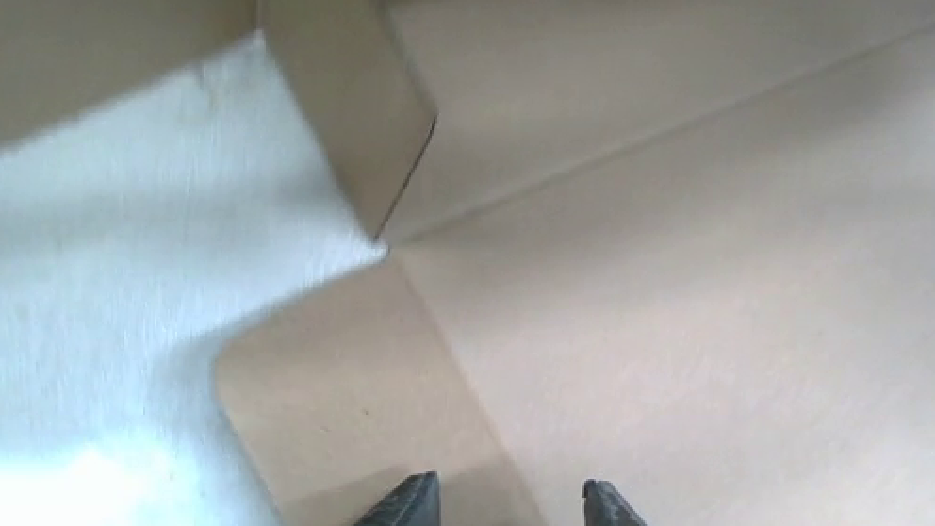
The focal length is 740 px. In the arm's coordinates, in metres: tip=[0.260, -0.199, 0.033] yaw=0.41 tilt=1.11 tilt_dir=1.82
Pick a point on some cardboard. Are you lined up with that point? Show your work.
Cardboard: at (63, 12)
Where the gripper would land, going straight down: (480, 505)
Gap right in the image ≈ -0.090 m
Gap up in the image ≈ 0.085 m
Image right, in the arm's axes = (cos(yaw), sin(yaw)) = (cos(0.41), sin(0.41)) = (0.917, 0.399)
Image up, in the arm's axes = (-sin(yaw), cos(yaw)) = (-0.399, 0.917)
Move = gap right · image right + gap up · image up = -0.090 · (0.917, 0.399) + 0.085 · (-0.399, 0.917) = (-0.116, 0.042) m
New position = tip + move = (0.260, -0.199) + (-0.116, 0.042) = (0.144, -0.157) m
Distance to move = √((-0.116)² + 0.042²) = 0.123 m
Lined up (within 0.02 m)? 0.123 ≥ 0.02, so no
